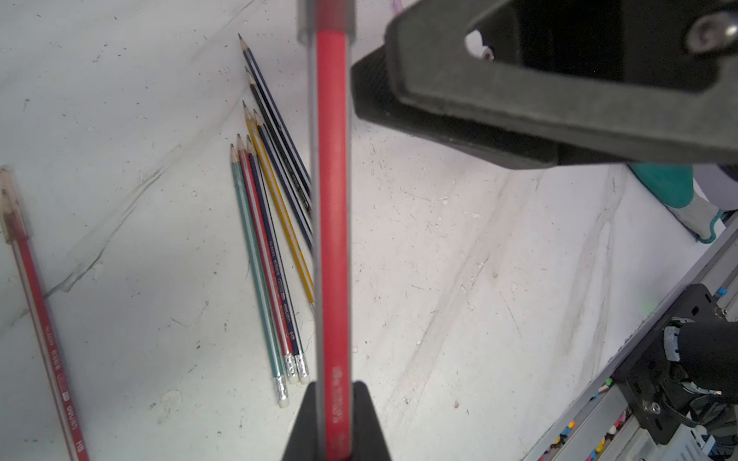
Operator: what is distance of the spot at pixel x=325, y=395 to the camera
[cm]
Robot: I'd estimate 6.1 centimeters.
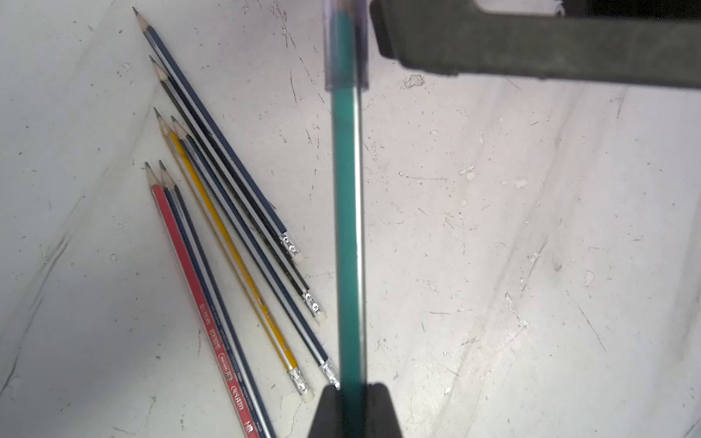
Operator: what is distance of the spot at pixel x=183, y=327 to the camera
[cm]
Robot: I'd estimate 21.7 centimeters.
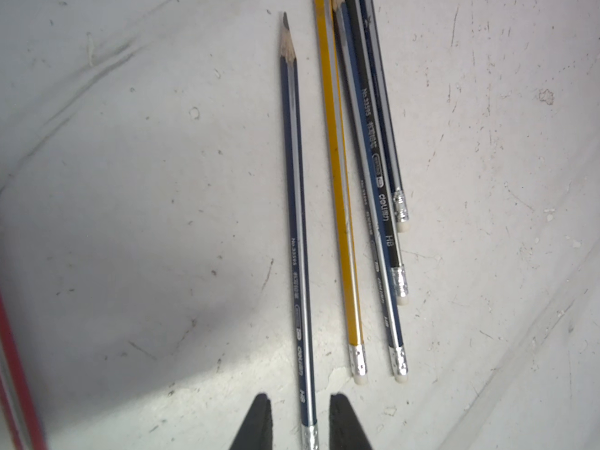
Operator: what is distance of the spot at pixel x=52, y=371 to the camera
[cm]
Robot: I'd estimate 10.9 centimeters.
